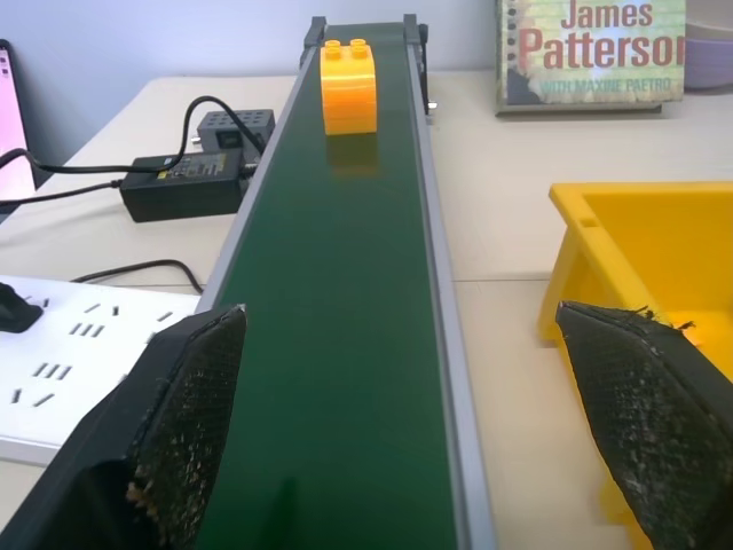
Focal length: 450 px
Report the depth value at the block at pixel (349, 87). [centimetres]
26.3 centimetres
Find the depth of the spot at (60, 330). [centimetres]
22.4 centimetres
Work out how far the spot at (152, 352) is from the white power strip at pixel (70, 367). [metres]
0.172 metres
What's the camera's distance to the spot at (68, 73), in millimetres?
605 millimetres
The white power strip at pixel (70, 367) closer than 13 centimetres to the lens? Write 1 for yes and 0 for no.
0
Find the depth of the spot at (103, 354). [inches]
8.3 inches
